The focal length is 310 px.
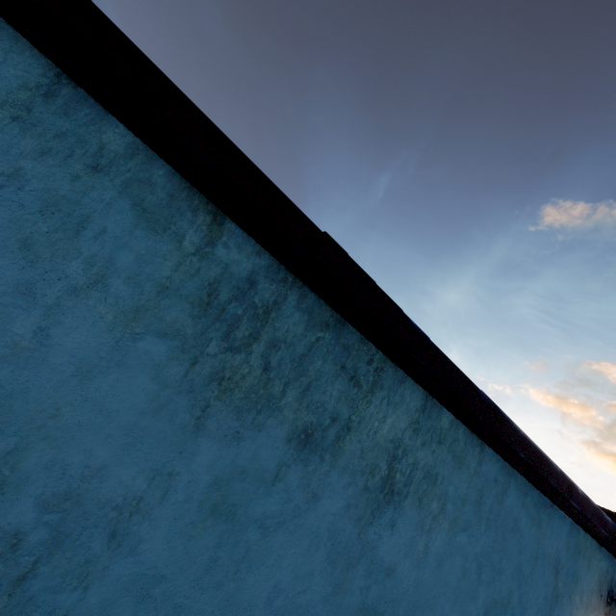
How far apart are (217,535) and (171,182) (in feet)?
5.33

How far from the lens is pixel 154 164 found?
1345 millimetres

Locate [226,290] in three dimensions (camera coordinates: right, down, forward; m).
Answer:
(-0.39, -0.09, 1.48)

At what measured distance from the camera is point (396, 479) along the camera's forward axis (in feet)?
6.41

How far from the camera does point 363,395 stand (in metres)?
1.85

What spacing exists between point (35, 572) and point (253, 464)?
845 millimetres

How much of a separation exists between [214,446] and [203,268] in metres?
0.83

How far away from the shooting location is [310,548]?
1649 mm

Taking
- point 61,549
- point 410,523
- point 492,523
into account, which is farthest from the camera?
point 492,523

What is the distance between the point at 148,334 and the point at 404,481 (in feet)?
5.84

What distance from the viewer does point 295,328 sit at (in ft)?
5.40

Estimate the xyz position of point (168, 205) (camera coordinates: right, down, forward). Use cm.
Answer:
(-62, -46, 137)

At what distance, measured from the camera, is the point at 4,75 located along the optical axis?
3.67ft

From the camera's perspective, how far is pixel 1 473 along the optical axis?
108 centimetres

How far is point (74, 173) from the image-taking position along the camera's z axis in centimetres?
121

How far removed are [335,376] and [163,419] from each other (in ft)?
2.94

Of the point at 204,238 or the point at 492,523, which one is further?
the point at 492,523

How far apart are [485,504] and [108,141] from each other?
330 cm

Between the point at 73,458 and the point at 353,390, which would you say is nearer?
the point at 73,458

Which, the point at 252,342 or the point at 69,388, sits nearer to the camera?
the point at 69,388

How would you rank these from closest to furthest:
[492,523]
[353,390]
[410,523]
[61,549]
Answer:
[61,549] → [353,390] → [410,523] → [492,523]

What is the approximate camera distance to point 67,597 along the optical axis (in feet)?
3.80

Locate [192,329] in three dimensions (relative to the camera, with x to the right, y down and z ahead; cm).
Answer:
(-52, 10, 140)
